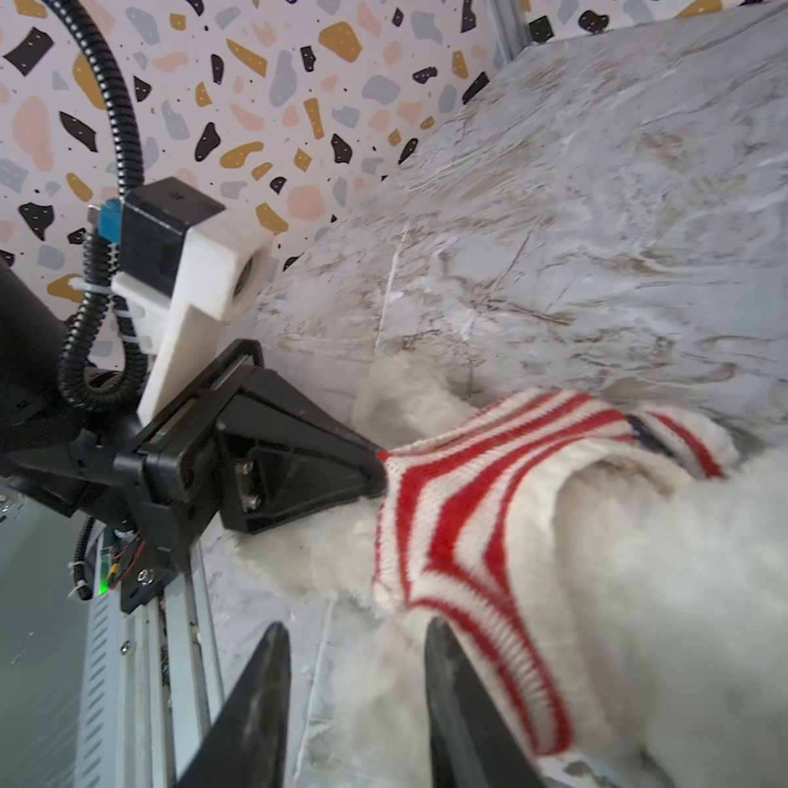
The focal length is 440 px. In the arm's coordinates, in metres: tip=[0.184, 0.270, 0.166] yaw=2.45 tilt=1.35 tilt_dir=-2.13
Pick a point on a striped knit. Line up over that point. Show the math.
Striped knit: at (452, 518)
Spot straight below the gripper: (539, 773)
Gap right in the image ≈ 0.012 m (measured in the arm's xy plane; from this camera angle, the point appears left of the landing spot)
Gap up in the image ≈ 0.053 m
Image right, in the arm's axes = (cos(yaw), sin(yaw)) = (cos(2.45), sin(2.45)) = (-0.770, 0.638)
Image up, in the arm's axes = (-sin(yaw), cos(yaw)) = (-0.638, -0.770)
Move = gap right × image right + gap up × image up = 0.012 × (-0.770, 0.638) + 0.053 × (-0.638, -0.770) = (-0.043, -0.033) m
New position = tip + move = (0.184, 0.270) + (-0.043, -0.033) = (0.141, 0.237) m
Length of the move = √((-0.043)² + (-0.033)²) = 0.054 m
Lined up before the move (within 0.02 m)? 0.054 ≥ 0.02, so no
